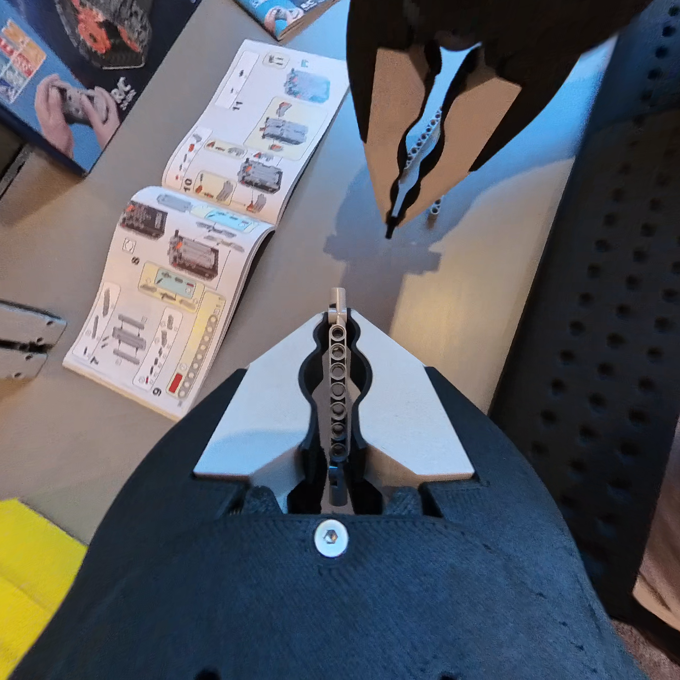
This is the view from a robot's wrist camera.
Q1. As seen in the photo, which lies farther from the camera: the grey holed beam at (337,390) or the surface at (157,477)?
A1. The grey holed beam at (337,390)

Q2. distance from camera to the surface at (137,537)? Answer in mm. A rough figure will do. Write numbers in words.
A2. Fifty-four millimetres

Q3. Is the separation between the open instruction booklet at (206,235) and the camera under 110 millimetres? Reply YES or NO.
A3. NO

Q4. In this picture, how far from the camera is the surface at (280,330)? Answer in mm. A rough figure will do. Write numbers in words.
A4. Two hundred thirty-four millimetres

Q5. Tell me the distance between the camera and the surface at (221,494). Answer in mm. A rough figure will do. Write numbers in words.
A5. Sixty-one millimetres

Q6. Camera-to-surface at (82,218) range? Answer in mm. A rough figure will do. Write numbers in words.
A6. Two hundred seventy-five millimetres

Q7. From the viewpoint of this shot, is the surface at (89,351) under 200 millimetres away? Reply YES or NO.
A7. NO

Q8. Depth reading at the surface at (678,319)? Answer in mm. A rough figure will do. Write numbers in words.
A8. One hundred eighty-five millimetres

